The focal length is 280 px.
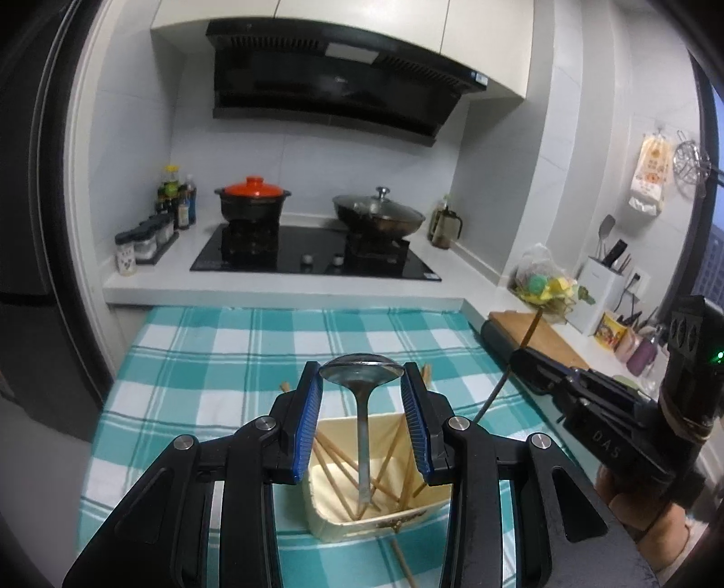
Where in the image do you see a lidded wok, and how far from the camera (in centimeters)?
(378, 215), 80.3 centimeters

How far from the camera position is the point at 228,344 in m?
0.53

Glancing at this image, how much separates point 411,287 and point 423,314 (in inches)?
3.34

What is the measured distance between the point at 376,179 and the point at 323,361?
877 mm

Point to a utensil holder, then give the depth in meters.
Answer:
(597, 284), 0.689 meters

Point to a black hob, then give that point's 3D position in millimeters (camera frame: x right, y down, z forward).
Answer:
(316, 258), at (-131, -127, 840)

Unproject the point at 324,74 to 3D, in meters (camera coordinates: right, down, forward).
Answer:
(-0.116, -0.748, 0.701)

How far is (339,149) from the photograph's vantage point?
3.354 feet

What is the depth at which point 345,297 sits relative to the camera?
69.9 cm

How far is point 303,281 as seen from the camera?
27.92 inches

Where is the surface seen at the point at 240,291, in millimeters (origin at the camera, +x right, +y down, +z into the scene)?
(-281, -18, 616)

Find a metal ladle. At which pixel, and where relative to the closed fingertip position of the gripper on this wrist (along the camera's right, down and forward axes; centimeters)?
(362,369), offset (0.1, -0.7, -2.2)

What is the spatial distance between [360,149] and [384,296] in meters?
0.69

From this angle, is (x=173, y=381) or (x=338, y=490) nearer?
(x=338, y=490)

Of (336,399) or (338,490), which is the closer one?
(338,490)

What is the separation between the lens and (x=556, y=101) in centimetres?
59.8

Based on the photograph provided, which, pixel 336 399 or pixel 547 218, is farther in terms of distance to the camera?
pixel 547 218

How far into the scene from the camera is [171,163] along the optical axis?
2.769ft

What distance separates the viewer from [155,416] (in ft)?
1.11

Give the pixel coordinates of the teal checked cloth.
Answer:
(217, 362)

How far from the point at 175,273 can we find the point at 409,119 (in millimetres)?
972

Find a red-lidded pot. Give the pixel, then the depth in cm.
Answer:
(251,199), 72.9 cm

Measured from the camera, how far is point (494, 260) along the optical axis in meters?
0.96
